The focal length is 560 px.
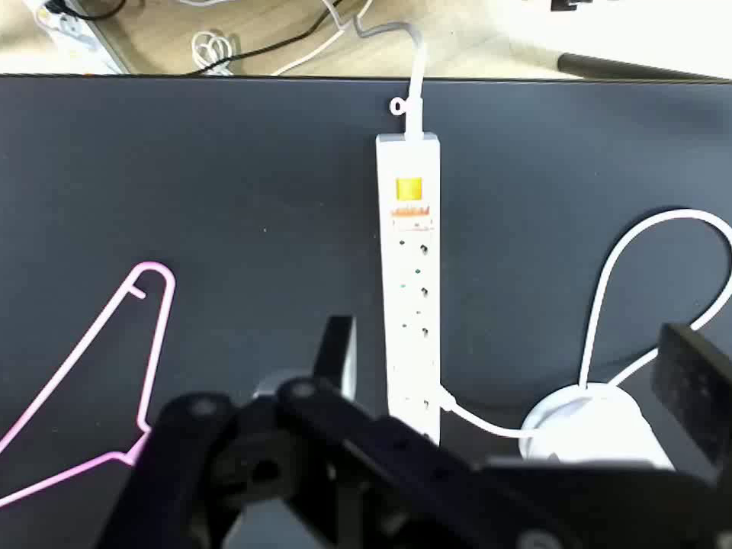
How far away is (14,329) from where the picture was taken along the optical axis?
550 millimetres

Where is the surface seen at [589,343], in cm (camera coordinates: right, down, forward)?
(23.2, 7.2, 56.6)

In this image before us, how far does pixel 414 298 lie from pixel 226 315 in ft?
0.593

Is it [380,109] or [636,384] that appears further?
[636,384]

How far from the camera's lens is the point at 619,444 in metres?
0.502

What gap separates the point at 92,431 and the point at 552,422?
0.477 meters

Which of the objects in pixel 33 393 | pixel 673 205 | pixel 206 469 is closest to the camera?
pixel 206 469

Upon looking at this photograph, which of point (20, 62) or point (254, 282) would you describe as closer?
point (254, 282)

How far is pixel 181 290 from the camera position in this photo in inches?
21.04

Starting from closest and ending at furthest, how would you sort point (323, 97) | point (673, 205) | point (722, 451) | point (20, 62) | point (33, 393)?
1. point (722, 451)
2. point (323, 97)
3. point (673, 205)
4. point (33, 393)
5. point (20, 62)

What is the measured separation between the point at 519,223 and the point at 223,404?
44.1 cm

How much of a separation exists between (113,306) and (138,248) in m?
0.066

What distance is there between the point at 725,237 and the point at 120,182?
21.96 inches

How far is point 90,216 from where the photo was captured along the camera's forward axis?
0.505 m

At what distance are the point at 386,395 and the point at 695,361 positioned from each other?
468 millimetres

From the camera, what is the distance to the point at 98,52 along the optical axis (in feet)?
3.998

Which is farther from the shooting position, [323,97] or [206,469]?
[323,97]

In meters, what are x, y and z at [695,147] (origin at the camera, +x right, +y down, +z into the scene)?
(0.294, -0.114, 0.483)

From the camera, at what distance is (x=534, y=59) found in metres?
1.253

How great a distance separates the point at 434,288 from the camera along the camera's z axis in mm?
511

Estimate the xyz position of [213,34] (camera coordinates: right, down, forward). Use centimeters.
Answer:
(-32.9, -51.9, 123.7)

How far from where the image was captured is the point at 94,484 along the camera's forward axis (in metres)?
0.633

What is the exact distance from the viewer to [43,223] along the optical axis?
506 millimetres
